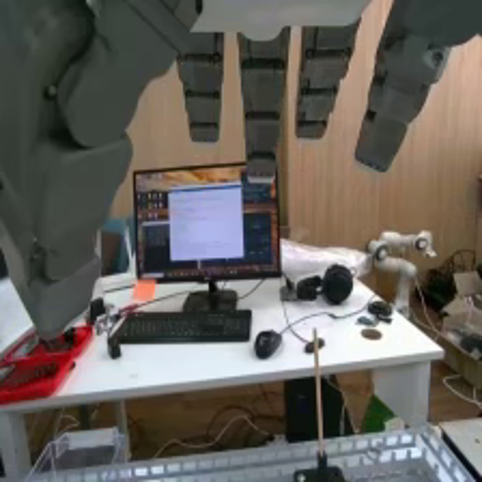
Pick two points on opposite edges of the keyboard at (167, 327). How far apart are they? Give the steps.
Actual size ≈ 42.5 cm
Edges: (121, 328), (250, 326)
Size in the image = √((250 - 121)² + (328 - 326)²) = 129 px
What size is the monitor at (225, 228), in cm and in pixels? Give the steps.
Actual size ≈ 53.8 cm
Edges: (135, 232), (279, 227)
Size in the image = √((279 - 135)² + (232 - 227)²) = 144 px
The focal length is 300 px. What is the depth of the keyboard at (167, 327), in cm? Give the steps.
Depth = focal length · actual size / size in the image = 300 · 42.5 / 129 = 98.8 cm
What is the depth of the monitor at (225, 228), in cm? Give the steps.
Depth = focal length · actual size / size in the image = 300 · 53.8 / 144 = 112.1 cm
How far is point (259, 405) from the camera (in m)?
1.827
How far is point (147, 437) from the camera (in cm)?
167.4
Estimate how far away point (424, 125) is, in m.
2.725
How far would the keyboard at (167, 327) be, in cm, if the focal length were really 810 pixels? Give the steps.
Depth = focal length · actual size / size in the image = 810 · 42.5 / 129 = 266.9 cm
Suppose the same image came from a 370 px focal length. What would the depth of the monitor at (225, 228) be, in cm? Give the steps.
Depth = focal length · actual size / size in the image = 370 · 53.8 / 144 = 138.2 cm
